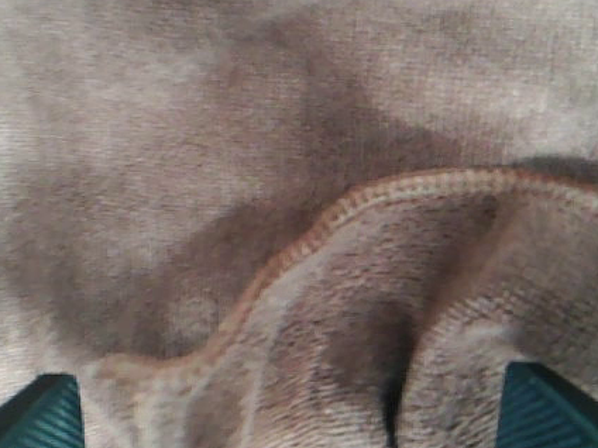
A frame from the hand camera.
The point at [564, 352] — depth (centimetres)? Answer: 13.0 cm
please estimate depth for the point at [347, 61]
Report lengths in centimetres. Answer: 14.0 cm
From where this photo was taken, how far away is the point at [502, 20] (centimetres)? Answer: 13.3 cm
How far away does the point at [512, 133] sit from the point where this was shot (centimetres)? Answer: 13.8 cm
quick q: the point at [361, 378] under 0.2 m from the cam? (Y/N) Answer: Y
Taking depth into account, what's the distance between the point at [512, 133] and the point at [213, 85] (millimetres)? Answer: 62 mm
